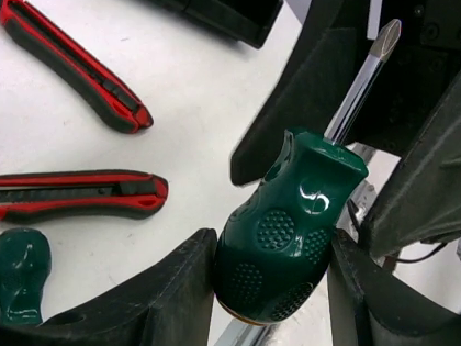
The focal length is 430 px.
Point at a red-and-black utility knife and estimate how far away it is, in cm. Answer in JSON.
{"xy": [34, 32], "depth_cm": 33.0}
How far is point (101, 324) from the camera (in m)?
0.07
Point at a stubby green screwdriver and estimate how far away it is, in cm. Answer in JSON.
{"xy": [273, 252], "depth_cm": 11.7}
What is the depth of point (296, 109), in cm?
16.9
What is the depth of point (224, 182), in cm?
44.9
